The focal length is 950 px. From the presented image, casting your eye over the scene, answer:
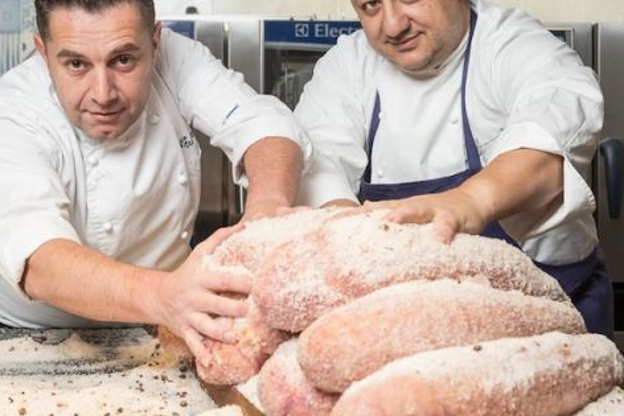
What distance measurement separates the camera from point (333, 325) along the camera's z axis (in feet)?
3.17

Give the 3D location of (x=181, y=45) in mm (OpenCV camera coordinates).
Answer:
(-300, -375, 2187)

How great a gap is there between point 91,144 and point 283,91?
1204 mm

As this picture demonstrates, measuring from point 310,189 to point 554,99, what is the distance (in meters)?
0.54

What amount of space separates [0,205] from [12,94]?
346 mm

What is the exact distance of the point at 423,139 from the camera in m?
2.12

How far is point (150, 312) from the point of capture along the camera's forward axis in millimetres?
1377

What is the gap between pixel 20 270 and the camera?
1540 millimetres

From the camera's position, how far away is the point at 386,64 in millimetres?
2168

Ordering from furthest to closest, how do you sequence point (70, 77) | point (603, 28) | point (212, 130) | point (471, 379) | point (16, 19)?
point (16, 19) → point (603, 28) → point (212, 130) → point (70, 77) → point (471, 379)

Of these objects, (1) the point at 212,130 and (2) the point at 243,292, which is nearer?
(2) the point at 243,292

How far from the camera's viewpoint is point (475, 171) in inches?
80.7

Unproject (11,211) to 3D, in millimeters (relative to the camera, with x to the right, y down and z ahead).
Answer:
(-505, 6, 1603)

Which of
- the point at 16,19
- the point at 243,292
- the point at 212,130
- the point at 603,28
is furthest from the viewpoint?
the point at 16,19

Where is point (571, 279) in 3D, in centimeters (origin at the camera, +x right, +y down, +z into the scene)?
(55, 15, 203)

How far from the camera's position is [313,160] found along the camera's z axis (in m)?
2.07

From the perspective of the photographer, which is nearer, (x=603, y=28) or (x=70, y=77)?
(x=70, y=77)

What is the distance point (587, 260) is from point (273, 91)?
1.33 metres

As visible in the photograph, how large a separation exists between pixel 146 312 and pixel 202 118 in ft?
2.65

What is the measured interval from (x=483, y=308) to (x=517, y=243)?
3.17 feet

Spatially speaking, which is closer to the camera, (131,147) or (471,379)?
(471,379)

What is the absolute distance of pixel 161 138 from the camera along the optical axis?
2072 millimetres

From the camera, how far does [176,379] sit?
145 cm
